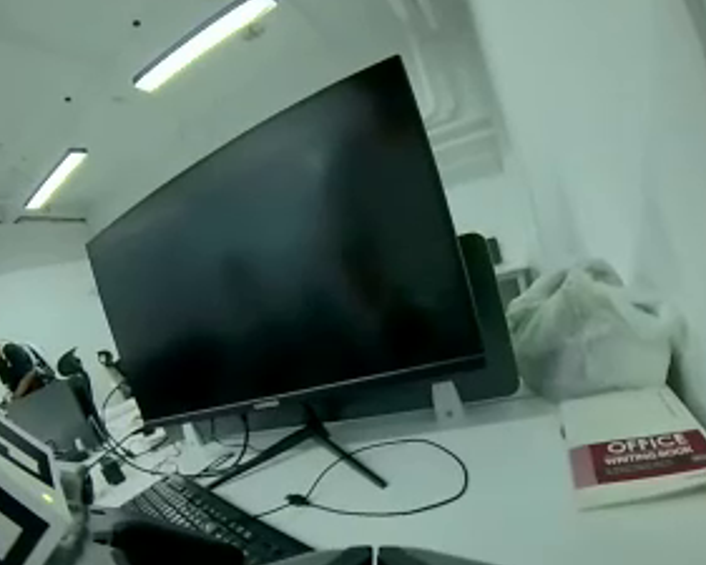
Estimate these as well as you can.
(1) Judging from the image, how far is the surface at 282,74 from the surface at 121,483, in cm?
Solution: 309.6cm
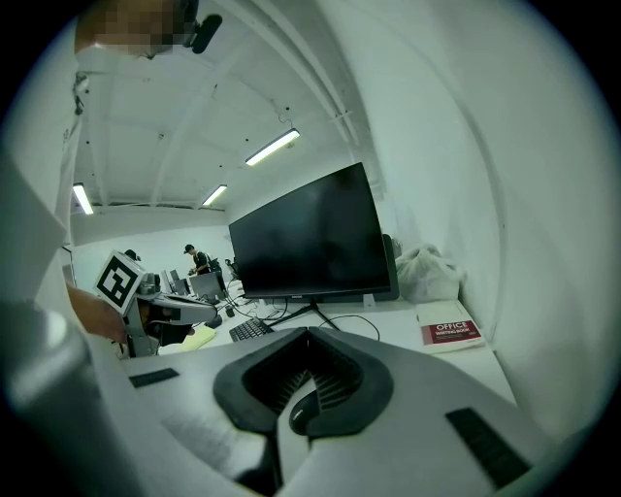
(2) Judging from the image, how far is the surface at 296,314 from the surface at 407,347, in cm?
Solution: 40.1cm
